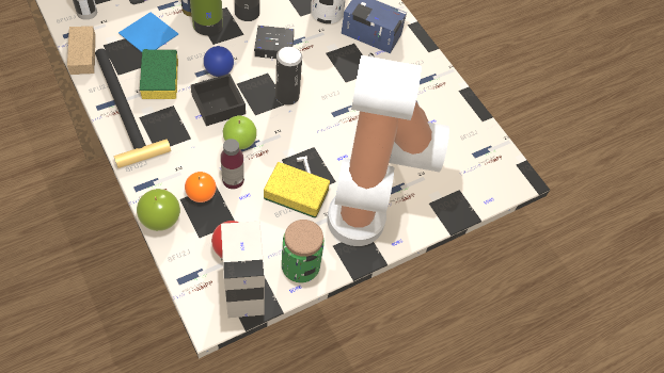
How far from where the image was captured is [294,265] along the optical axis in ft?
4.141

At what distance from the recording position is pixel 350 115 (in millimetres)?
1547

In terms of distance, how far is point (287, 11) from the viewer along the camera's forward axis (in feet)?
5.574

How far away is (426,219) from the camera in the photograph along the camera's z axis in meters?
1.423

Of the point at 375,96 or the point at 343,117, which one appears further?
the point at 343,117

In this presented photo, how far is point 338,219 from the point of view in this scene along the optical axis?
1.364 metres

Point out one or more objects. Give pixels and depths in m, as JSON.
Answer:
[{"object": "tray", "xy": [218, 99], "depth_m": 1.534}, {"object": "hammer", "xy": [128, 118], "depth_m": 1.459}, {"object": "jar", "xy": [206, 3], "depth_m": 1.545}, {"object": "ball", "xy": [218, 61], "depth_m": 1.520}]

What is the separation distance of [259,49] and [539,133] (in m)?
1.490

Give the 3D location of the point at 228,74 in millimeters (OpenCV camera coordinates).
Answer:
(-223, -244, 1535)

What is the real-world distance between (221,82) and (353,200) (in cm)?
46.9

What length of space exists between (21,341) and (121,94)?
1.038 m

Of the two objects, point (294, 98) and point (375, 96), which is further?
point (294, 98)

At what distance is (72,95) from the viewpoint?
2.195 metres

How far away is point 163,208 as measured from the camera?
4.278ft

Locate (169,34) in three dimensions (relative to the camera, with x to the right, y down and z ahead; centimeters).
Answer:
(-37.3, -34.8, 162.2)

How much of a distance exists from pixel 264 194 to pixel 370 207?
9.59 inches

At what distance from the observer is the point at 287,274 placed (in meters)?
1.308
